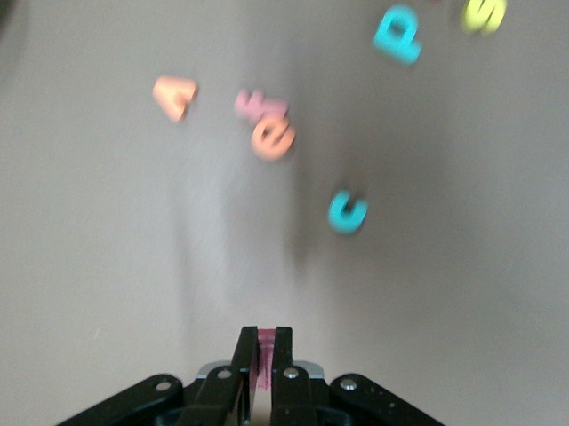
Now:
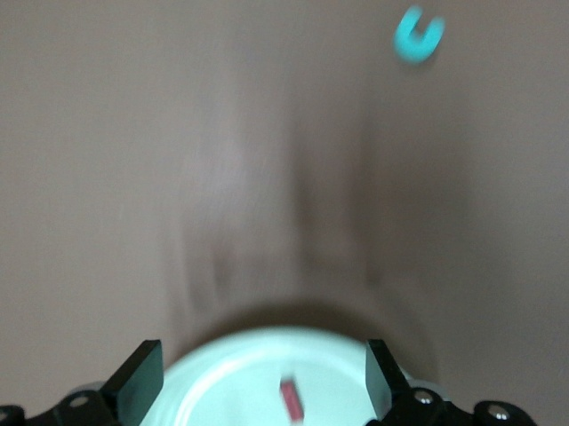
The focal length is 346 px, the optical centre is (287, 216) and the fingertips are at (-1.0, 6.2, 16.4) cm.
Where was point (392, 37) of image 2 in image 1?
[327, 216]
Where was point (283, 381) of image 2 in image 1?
out of view
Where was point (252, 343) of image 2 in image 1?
out of view
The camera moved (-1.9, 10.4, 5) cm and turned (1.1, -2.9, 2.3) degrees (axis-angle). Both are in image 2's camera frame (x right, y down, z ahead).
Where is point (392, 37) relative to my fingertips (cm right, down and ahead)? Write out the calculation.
Same point in image 1: (327, 216)
Lens distortion: small
Without the rotation = (327, 216) rotated by (-1.1, 2.9, -2.3) degrees = (345, 221)
Shift in y = 221 - 37 = 184 px
Pixels from centre = 221 - 216 = 5 px
Depth = (focal length * move down - pixels from centre * move ahead) / shift = (346 * 10.4 - 5 * 5) / 184 = (3598.4 - 25) / 184 = 3573.4 / 184 = 19.4 cm
Right of the camera: about 6.0 cm
Down from the camera: about -10.2 cm
Offset = (right, down, depth) - fingertips = (6.0, -10.2, 19.4) - (-1.0, 6.2, 16.4) = (7.0, -16.4, 3.0) cm
Is that point where the fingertips would close? no
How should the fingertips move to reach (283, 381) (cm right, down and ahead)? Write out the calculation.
Same point in image 1: out of view, so can't triangulate
Depth: about 21.2 cm
Right of the camera = (x - centre x) * depth / focal length = (283 - 287) * 21.2 / 346 = -0.2 cm
Down from the camera = (y - centre y) * depth / focal length = (381 - 216) * 21.2 / 346 = 10.1 cm
Offset = (right, down, depth) - fingertips = (-0.2, 10.1, 21.2) - (-1.0, 6.2, 16.4) = (0.8, 3.9, 4.8) cm
Is that point where the fingertips would close? no
